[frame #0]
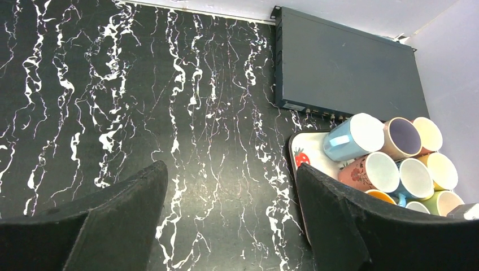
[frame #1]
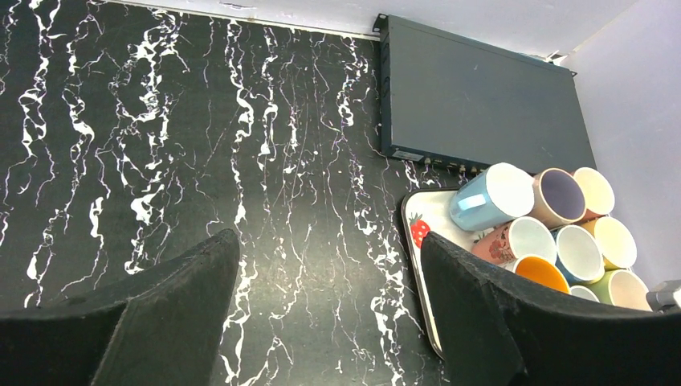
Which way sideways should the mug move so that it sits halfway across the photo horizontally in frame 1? left
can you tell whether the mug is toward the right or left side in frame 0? right
